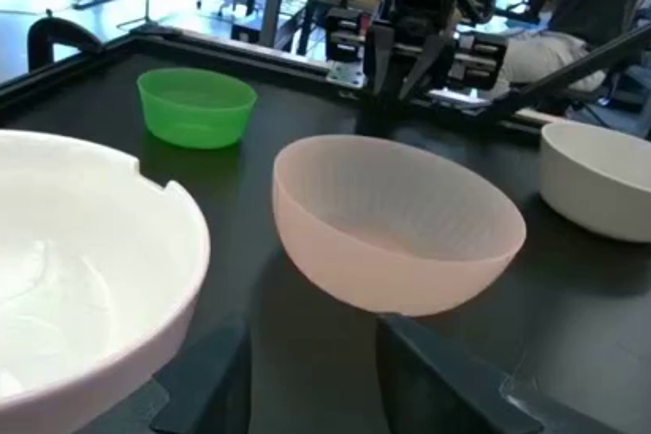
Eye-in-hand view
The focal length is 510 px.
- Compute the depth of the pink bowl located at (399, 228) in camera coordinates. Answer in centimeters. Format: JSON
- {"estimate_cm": 41.9}
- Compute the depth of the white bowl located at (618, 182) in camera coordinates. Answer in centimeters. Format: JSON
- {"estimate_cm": 45.2}
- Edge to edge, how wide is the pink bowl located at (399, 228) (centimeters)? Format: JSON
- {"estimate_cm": 14.7}
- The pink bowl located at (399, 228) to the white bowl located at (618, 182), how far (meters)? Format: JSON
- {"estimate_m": 0.212}
